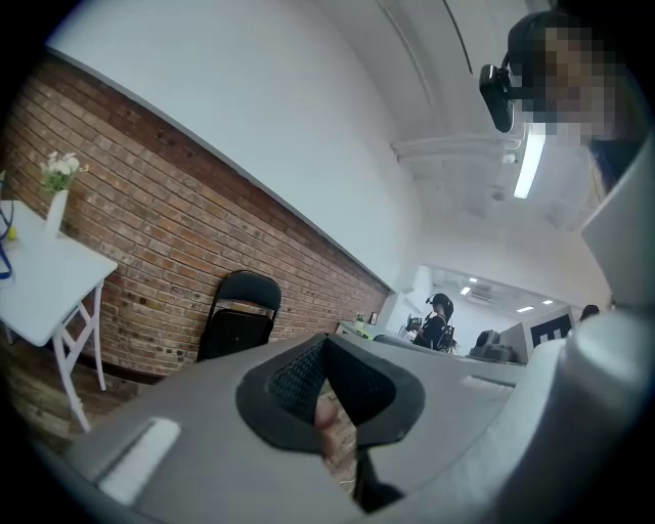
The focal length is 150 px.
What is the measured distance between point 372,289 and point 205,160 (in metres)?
2.210

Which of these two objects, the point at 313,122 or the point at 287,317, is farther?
the point at 287,317

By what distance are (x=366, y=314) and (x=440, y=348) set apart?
111.8cm

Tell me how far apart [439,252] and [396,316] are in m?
1.499

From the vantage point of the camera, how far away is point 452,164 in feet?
5.144

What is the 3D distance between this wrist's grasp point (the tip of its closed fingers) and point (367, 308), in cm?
229.1

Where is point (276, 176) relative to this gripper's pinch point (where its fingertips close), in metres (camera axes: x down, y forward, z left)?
(-0.493, 0.621, 0.280)

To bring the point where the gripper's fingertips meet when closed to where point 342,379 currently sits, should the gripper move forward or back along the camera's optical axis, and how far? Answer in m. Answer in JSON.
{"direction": "back", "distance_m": 0.024}

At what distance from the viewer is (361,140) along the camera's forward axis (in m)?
1.110

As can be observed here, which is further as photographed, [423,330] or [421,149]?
[423,330]

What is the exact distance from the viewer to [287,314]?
1.174 metres

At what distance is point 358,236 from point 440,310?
137.7cm

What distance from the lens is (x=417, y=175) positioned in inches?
82.87

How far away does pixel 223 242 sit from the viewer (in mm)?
744

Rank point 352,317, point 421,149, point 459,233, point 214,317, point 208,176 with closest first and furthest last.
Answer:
point 208,176 < point 214,317 < point 421,149 < point 352,317 < point 459,233

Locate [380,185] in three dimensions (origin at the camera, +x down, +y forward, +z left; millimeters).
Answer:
(-763, 1450, -524)

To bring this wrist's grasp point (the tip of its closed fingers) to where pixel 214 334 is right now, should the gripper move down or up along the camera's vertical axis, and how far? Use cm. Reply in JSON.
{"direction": "down", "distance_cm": 37.9}

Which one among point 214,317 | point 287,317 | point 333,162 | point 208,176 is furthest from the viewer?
point 287,317

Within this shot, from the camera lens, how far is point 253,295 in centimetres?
89.9

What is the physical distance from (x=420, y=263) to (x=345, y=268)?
1.960m

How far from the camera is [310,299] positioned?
1.323 meters

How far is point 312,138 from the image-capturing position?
80.4cm

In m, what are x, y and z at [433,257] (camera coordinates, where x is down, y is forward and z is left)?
(-0.056, 2.636, -1.997)

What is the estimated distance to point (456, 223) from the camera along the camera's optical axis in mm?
2528

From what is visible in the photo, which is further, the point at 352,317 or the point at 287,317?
the point at 352,317

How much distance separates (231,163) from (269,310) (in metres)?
0.944

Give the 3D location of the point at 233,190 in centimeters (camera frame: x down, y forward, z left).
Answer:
(-37.3, 71.4, 50.8)
